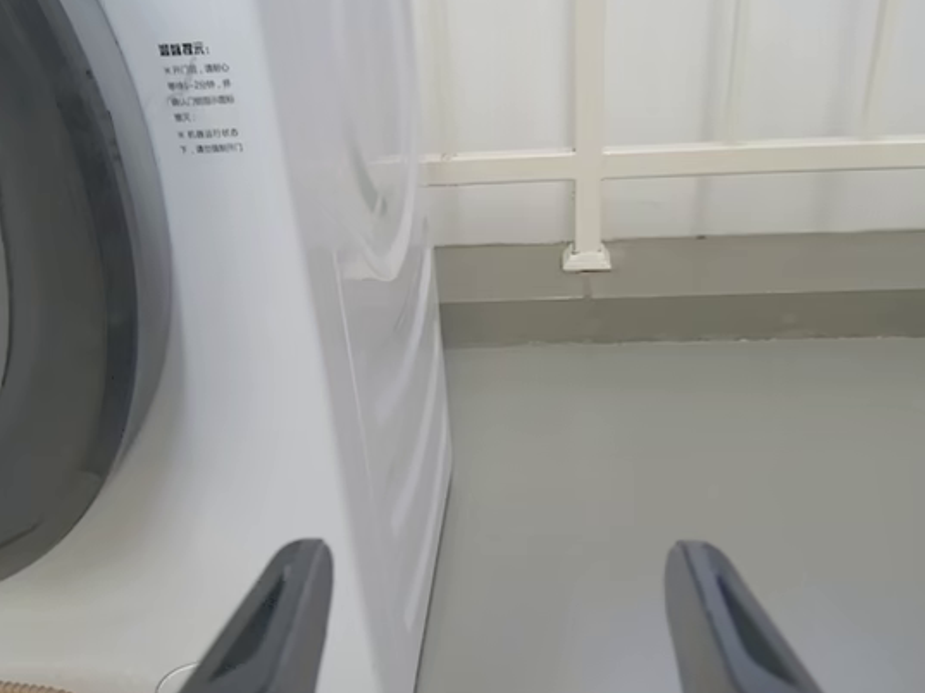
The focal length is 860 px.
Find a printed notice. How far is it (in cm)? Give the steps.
Position in the image: (200, 78)
Endpoints: (192, 43), (213, 154)
Size in pixels = sqrt((213 - 192)**2 + (154 - 43)**2) = 113 px
Actual size ~ 4.5 cm
Depth = focal length * actual size / size in pixels = 860 * 4.5 / 113 = 34.2 cm
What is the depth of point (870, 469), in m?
0.91
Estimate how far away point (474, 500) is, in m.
0.90
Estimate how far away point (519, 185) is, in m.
1.25
